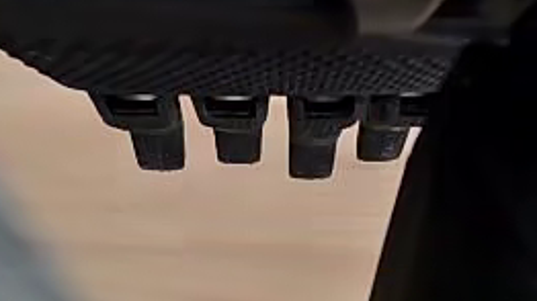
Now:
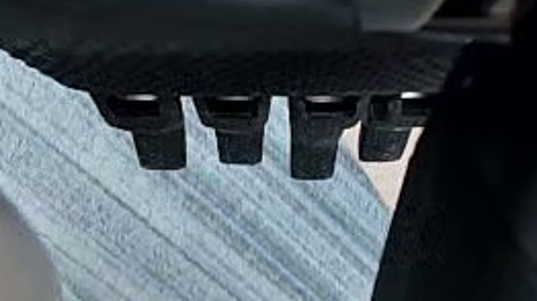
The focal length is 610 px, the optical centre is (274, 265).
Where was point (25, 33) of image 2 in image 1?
on the gripper
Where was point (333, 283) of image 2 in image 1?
out of view
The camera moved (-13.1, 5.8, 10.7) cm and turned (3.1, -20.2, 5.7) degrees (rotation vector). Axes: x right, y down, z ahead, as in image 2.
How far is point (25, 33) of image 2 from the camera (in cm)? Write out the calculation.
Match in image 1: it moves with the camera, so can't triangulate
Depth by eye ≈ 6.5 cm
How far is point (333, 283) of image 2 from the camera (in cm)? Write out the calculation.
Match in image 1: out of view, so can't triangulate
Depth by eye ≈ 61.4 cm
